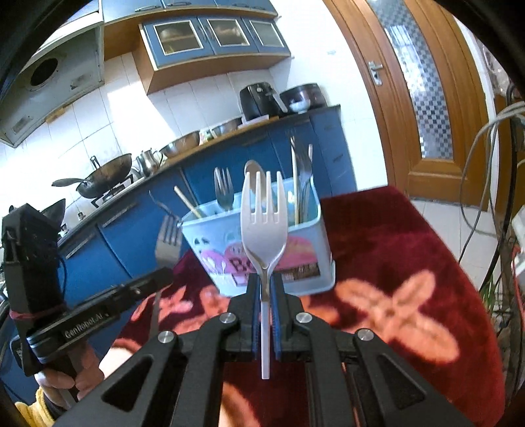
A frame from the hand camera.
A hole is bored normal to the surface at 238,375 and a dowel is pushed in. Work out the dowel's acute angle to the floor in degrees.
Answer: 90
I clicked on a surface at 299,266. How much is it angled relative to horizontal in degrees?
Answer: 90
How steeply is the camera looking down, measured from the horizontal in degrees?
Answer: 21
